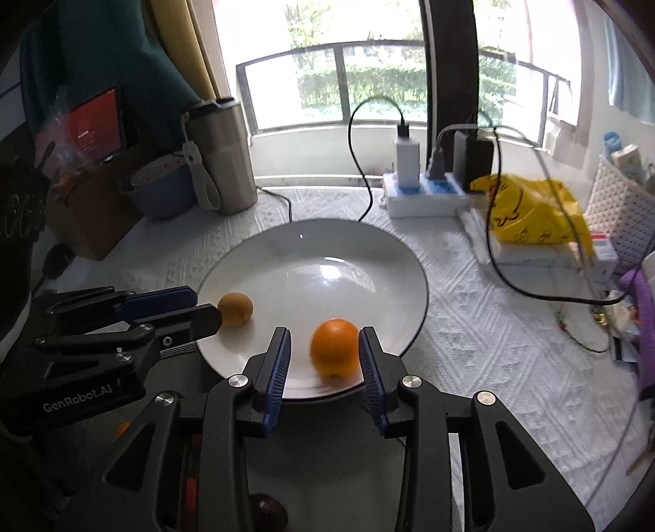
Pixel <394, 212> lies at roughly 28cm from the camera.
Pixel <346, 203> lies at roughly 32cm from the camera.
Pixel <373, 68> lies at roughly 127cm from the camera.
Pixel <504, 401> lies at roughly 12cm from the camera.
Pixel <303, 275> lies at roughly 22cm from the camera.
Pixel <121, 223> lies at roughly 34cm from the camera.
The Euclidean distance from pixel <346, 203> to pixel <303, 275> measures 14cm.
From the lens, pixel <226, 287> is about 21cm away.
